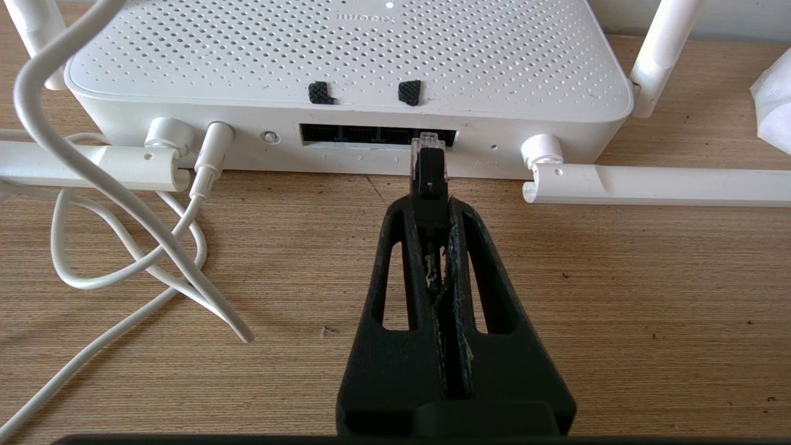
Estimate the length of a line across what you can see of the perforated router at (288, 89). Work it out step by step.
Actual size ≈ 19.9 cm
Endpoints: (71, 89), (631, 89)
Apparent size = 631 - 71 = 560 px
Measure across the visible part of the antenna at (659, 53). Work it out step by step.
Actual size ≈ 1.4 cm
Endpoints: (642, 46), (676, 61)
Apparent size = √((676 - 642)² + (61 - 46)²) = 37 px
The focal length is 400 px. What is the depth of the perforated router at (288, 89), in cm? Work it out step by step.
Depth = focal length · actual size / apparent size = 400 · 19.9 / 560 = 14.2 cm
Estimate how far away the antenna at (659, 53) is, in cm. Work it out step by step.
Depth = focal length · actual size / apparent size = 400 · 1.4 / 37 = 15.1 cm
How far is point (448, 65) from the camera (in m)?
0.149
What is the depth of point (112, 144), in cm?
15.1
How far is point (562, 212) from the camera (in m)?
0.161
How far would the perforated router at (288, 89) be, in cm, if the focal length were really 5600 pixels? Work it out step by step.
Depth = focal length · actual size / apparent size = 5600 · 19.9 / 560 = 199.0 cm
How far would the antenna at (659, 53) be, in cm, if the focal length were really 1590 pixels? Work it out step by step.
Depth = focal length · actual size / apparent size = 1590 · 1.4 / 37 = 60.2 cm
